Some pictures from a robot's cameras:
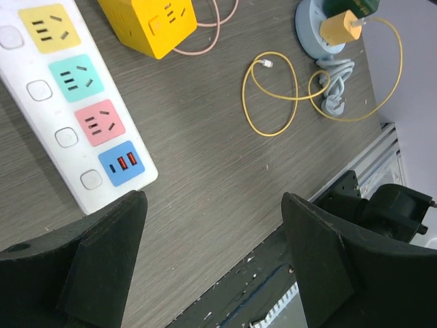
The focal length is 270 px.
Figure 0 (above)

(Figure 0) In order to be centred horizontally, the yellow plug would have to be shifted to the right.
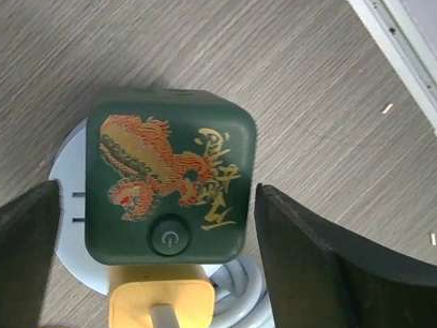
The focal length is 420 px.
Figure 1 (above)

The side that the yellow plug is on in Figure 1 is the left.
